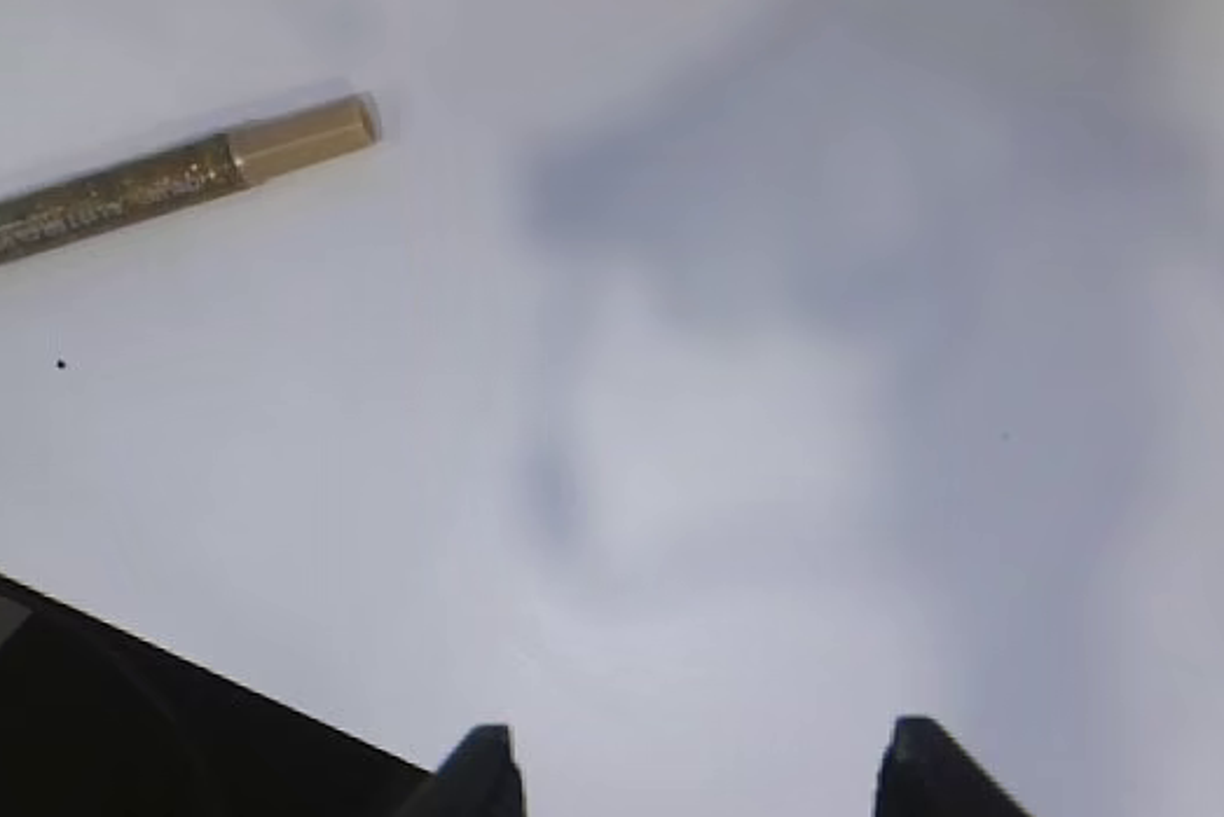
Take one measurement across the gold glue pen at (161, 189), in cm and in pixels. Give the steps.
Physical span ≈ 1.5 cm
Endpoints: (150, 152), (168, 212)
Span in the image = √((168 − 150)² + (212 − 152)²) = 63 px
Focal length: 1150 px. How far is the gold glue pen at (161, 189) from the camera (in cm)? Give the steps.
Distance = focal length × physical span ÷ span in the image = 1150 × 1.5 ÷ 63 = 27.4 cm
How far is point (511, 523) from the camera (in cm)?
30.4
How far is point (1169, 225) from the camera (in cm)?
28.6
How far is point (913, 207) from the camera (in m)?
0.287
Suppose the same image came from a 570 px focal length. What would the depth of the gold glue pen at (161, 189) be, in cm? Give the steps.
Distance = focal length × physical span ÷ span in the image = 570 × 1.5 ÷ 63 = 13.6 cm
